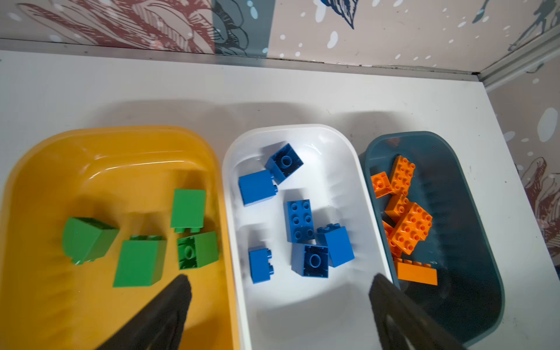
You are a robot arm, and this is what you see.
Prompt: Is the yellow tub located at [121, 136] horizontally offset to the right of the gripper?
Response: nope

Prompt: Farther from the gripper's fingertips: the white tub located at [302, 129] or the teal tub located at [430, 136]?
Response: teal tub

Prompt: Look at the teal tub located at [430, 136]. Is the yellow tub located at [121, 136] farther from the camera than that, or closer?
Response: closer

